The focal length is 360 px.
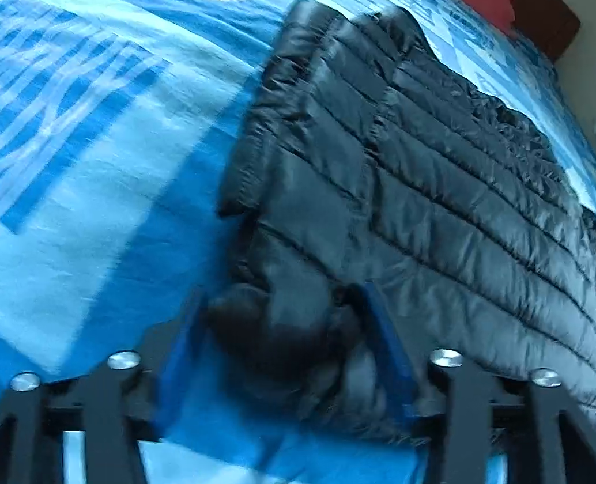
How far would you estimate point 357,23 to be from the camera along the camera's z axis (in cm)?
20.2

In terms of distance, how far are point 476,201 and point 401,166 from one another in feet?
0.169

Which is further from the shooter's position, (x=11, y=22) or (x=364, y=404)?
(x=11, y=22)

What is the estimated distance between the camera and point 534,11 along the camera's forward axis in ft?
3.896

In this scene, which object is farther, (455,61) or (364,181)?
(455,61)

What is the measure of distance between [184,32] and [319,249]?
0.193m

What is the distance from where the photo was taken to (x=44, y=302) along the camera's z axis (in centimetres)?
10.9

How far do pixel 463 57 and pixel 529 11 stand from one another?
1333 mm

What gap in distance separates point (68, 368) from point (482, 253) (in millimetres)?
190

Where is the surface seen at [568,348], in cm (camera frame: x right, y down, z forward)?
(17.3, 7.4, 16.9)

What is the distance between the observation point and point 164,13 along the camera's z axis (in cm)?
21.2

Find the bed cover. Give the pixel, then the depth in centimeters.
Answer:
[40,117], 13.4 centimeters

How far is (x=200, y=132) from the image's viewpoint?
0.178 m

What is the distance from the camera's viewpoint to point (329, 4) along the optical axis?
361mm

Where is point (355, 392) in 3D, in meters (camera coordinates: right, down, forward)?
(0.020, 0.053, 0.115)

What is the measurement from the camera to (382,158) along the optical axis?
6.39 inches

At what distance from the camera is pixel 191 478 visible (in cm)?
10.7

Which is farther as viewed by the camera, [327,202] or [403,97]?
[403,97]
